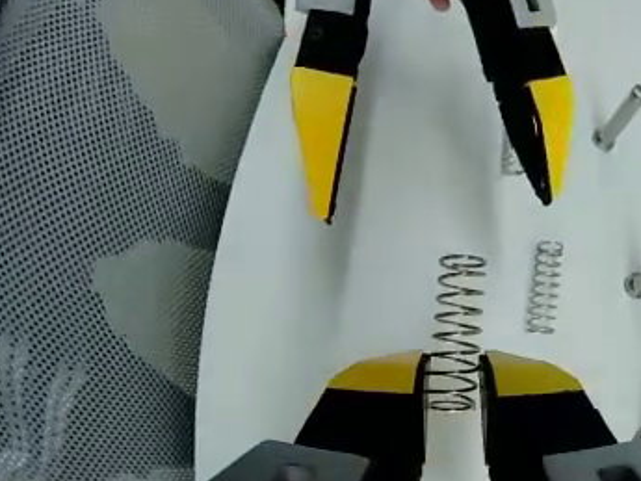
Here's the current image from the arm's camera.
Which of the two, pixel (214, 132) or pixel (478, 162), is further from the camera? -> pixel (214, 132)
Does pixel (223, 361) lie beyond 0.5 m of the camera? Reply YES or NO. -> NO
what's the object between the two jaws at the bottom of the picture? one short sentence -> It's a metal coil spring.
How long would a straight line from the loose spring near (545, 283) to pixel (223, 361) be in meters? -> 0.189 m
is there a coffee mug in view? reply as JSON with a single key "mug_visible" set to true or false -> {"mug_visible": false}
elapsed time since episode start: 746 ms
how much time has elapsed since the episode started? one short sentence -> 746 ms have elapsed since the episode started.
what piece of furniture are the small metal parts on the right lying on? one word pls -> Table
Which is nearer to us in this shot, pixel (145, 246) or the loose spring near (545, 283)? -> the loose spring near (545, 283)
